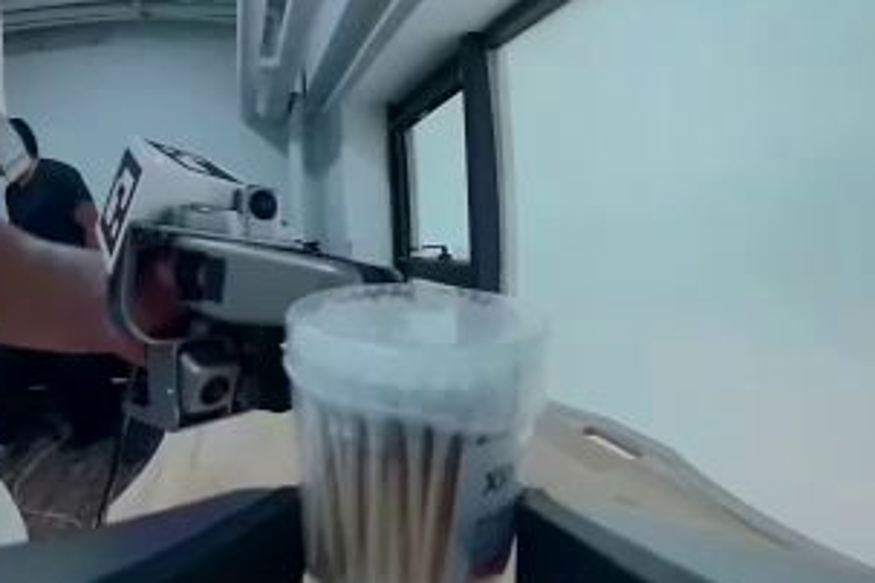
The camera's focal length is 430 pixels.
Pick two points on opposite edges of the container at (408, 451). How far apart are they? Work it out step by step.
Physical size ≈ 4.3 cm
Edge pixels: (301, 468), (521, 468)
Apparent size = 521 − 301 = 220 px
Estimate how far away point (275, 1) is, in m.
1.990
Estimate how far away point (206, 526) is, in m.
0.067
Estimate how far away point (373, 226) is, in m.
2.299
